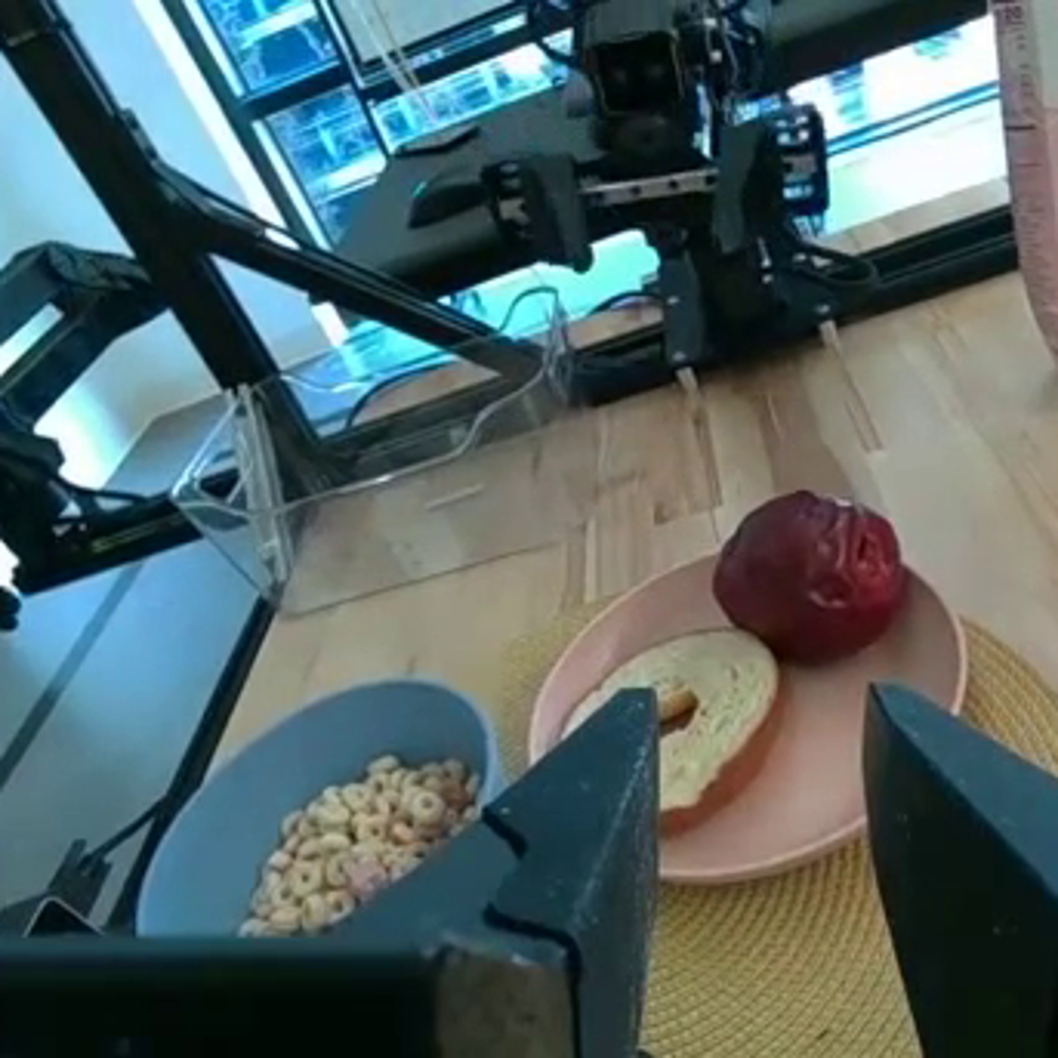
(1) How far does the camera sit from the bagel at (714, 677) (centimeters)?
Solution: 45.0
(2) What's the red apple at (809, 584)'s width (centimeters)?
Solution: 7.9
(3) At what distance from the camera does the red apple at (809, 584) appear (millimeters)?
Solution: 428
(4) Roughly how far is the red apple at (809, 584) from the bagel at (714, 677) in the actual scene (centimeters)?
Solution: 6.2
